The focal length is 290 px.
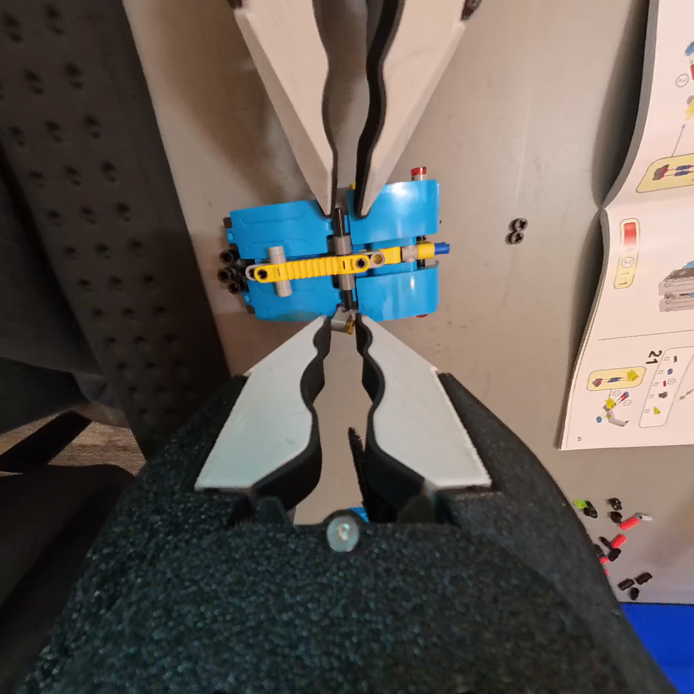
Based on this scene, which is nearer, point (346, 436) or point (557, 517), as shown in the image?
point (557, 517)

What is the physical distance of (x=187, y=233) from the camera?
19.7cm

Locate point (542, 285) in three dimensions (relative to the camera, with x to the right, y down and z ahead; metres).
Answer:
(0.130, -0.041, 0.193)

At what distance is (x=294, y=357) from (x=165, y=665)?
7.5cm

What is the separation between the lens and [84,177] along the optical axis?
17.1cm

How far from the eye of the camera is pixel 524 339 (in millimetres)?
210

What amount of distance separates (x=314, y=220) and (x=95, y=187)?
144mm

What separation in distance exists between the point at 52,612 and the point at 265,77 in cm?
31.3

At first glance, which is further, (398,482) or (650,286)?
(650,286)

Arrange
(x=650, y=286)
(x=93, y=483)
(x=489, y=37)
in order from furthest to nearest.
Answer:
(x=93, y=483)
(x=650, y=286)
(x=489, y=37)

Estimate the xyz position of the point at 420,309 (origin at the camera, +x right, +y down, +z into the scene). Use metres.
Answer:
(0.039, -0.020, 0.155)

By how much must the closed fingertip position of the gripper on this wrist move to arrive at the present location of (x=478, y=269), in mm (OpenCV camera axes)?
(88, -37, 41)

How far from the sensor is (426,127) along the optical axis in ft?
0.539

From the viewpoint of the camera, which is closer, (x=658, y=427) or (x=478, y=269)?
(x=478, y=269)

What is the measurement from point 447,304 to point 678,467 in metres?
0.245

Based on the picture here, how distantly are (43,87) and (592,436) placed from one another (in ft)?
1.385

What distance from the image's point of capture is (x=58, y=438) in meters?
0.416

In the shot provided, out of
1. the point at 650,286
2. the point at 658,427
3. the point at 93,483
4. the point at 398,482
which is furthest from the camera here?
the point at 93,483

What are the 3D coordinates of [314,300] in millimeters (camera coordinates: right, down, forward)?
(-17, -24, 152)

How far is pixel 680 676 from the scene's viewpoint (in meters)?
0.262

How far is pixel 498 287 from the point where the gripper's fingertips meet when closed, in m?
0.116

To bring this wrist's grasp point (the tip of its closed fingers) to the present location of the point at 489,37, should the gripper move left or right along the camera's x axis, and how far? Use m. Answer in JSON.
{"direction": "right", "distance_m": 0.073}

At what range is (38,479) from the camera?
0.786 feet

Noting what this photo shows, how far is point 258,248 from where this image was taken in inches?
5.74

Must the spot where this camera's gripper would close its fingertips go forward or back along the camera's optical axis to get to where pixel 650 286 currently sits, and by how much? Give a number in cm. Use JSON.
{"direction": "forward", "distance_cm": 2.3}

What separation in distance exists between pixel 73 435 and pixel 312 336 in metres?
0.529

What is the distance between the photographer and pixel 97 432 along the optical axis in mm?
1135
